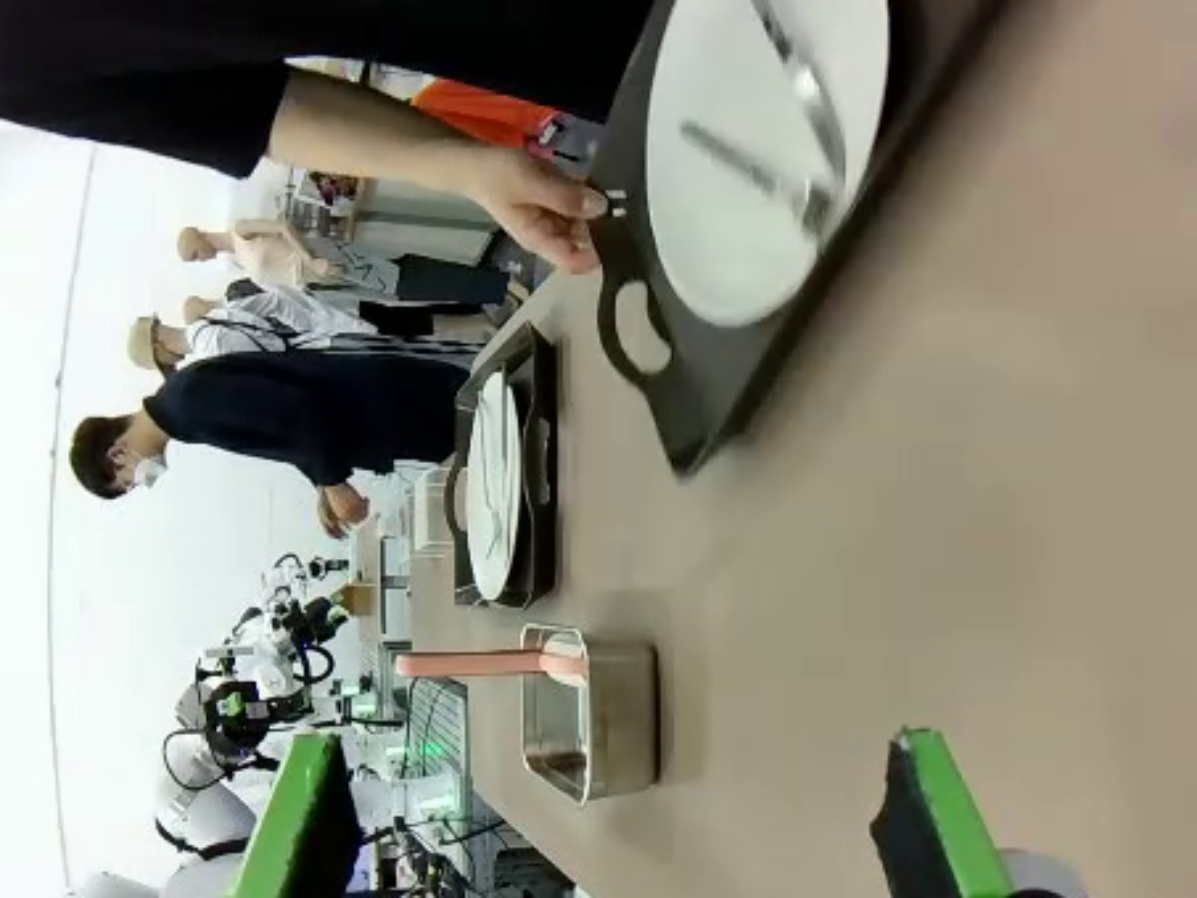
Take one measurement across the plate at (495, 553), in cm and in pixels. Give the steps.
Actual size ≈ 25.6 cm
Edge pixels: (492, 373), (492, 598)
Size in pixels = 598 − 373 = 225 px
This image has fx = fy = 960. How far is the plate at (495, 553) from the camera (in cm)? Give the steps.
Depth = focal length × actual size ÷ size in pixels = 960 × 25.6 ÷ 225 = 109.2 cm
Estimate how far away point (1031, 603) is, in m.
0.34
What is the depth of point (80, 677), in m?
4.07
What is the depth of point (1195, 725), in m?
0.27
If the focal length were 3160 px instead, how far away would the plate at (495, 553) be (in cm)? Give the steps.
Depth = focal length × actual size ÷ size in pixels = 3160 × 25.6 ÷ 225 = 359.5 cm
